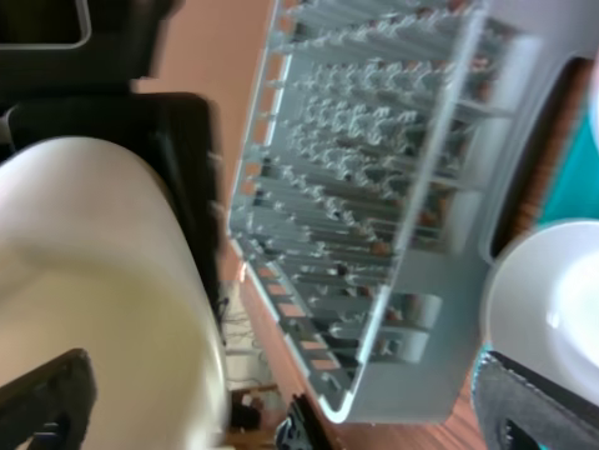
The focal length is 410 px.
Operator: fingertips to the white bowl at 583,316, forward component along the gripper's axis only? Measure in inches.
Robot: 5.5 in.
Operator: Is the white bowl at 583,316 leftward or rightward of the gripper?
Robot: Right.
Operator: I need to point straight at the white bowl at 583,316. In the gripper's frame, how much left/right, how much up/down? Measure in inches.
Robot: 7.6 in to the right / 3.6 in down.
